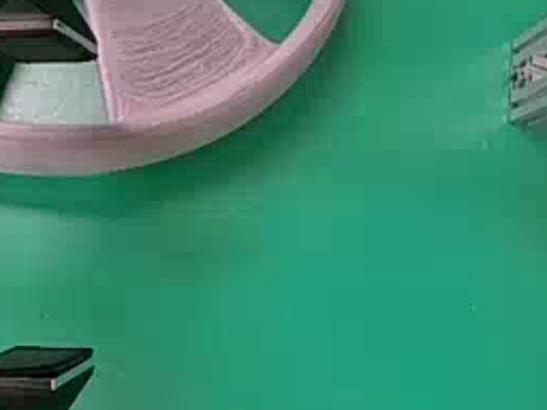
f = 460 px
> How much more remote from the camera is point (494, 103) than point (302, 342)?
5.4cm
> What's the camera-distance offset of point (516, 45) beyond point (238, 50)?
5.6cm
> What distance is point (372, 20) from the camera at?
28.3cm
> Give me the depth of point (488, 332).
26.7cm
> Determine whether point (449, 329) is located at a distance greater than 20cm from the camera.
Yep
